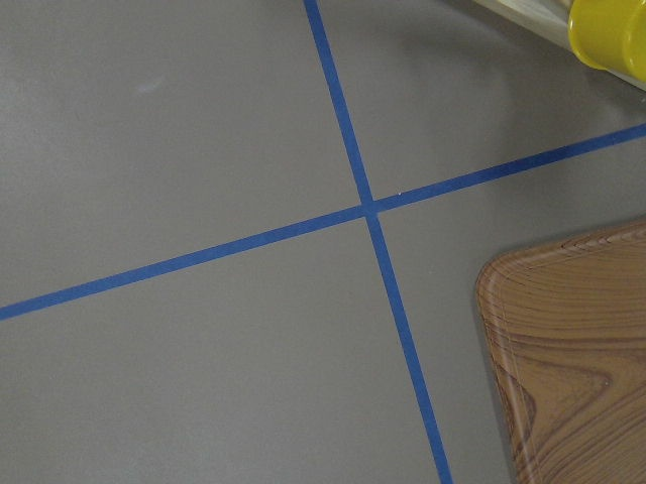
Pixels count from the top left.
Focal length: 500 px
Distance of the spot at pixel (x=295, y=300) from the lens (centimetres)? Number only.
38.2
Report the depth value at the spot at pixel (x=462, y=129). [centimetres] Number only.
38.2
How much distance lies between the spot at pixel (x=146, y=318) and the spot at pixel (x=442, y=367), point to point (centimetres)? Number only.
23.2
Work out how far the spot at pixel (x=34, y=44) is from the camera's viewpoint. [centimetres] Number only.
36.6
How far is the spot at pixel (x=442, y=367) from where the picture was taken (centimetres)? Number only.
38.9
